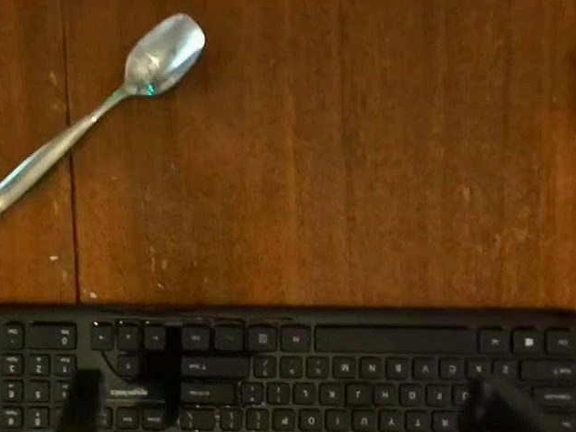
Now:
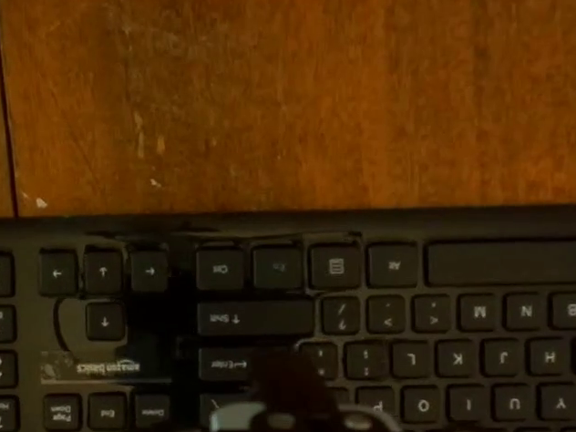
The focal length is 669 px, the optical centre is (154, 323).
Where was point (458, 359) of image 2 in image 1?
[332, 394]
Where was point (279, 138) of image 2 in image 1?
[233, 263]
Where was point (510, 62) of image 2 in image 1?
[367, 224]
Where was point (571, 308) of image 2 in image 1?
[398, 367]
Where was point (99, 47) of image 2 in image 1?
[131, 208]
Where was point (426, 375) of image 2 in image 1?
[313, 403]
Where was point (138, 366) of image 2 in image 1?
[146, 392]
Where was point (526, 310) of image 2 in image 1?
[372, 367]
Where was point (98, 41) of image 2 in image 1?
[130, 204]
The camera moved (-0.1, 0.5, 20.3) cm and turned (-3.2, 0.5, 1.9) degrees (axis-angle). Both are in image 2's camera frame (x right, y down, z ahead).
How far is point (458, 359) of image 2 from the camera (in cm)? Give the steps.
Same point in image 1: (332, 394)
Lens distortion: small
Corrected for the turn = (332, 394) rotated by (3.2, -0.5, -1.9) degrees = (327, 350)
Disparity in x = 327 - 458 = -131 px
Pixels from centre = 327 - 154 = 173 px
Depth = (focal length * move right - pixels from centre * move ahead) / disparity = (669 * (-0.1) - 173 * 20.3) / (-131) = (-66.9 - 3511.9) / (-131) = -3578.8 / (-131) = 27.3 cm
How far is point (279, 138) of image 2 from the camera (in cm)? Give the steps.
Same point in image 1: (233, 263)
Lens distortion: small
Corrected for the turn = (233, 263) rotated by (3.2, -0.5, -1.9) degrees = (225, 223)
Disparity in y = 223 - 138 = 85 px
Pixels from centre = 223 - 323 = -100 px
Depth = (focal length * move down - pixels from centre * move ahead) / disparity = (669 * 0.5 - (-100) * 20.3) / 85 = (334.5 - (-2030)) / 85 = 2364.5 / 85 = 27.8 cm
